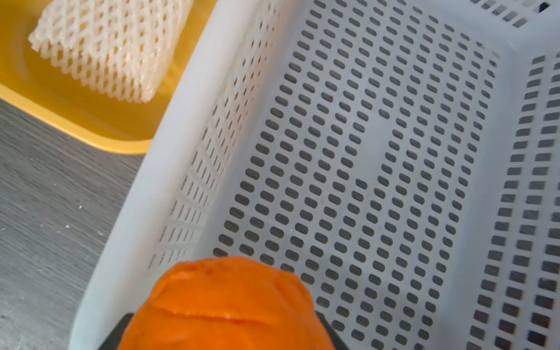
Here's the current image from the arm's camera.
<question>Distance of the point at (503, 292) from the lens? Tell me briefly.</question>
<answer>Maybe 22.5 cm.</answer>
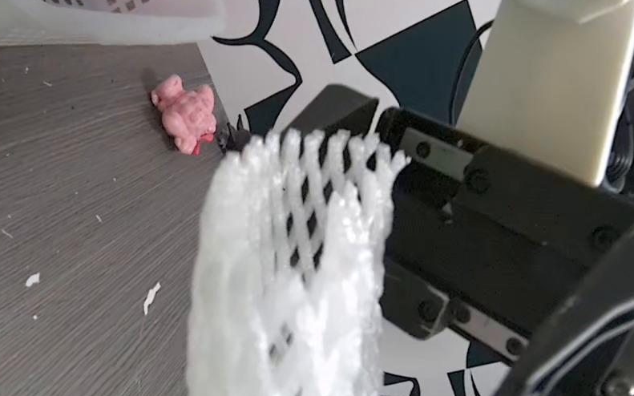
<question>Distance of the point at (71, 255) from the lens? Tell me briefly.</question>
<answer>Maybe 35.1 cm.</answer>
